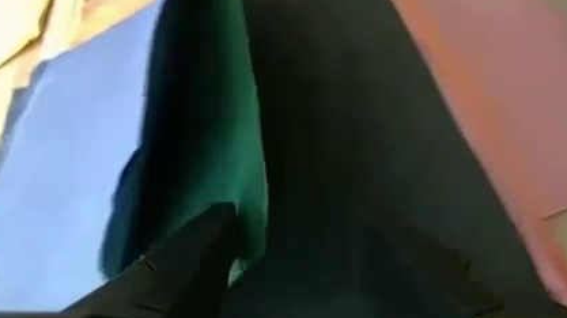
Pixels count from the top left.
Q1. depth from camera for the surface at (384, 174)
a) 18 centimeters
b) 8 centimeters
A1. a

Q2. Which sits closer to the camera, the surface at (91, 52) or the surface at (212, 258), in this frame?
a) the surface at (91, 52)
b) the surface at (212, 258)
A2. b

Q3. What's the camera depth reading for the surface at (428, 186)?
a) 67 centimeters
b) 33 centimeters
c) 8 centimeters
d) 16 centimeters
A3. d

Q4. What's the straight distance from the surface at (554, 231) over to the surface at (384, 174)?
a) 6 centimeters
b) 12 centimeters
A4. a

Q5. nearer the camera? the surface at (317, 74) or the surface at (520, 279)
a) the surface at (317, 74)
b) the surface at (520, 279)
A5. b

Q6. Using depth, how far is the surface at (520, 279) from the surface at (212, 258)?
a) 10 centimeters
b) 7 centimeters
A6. a

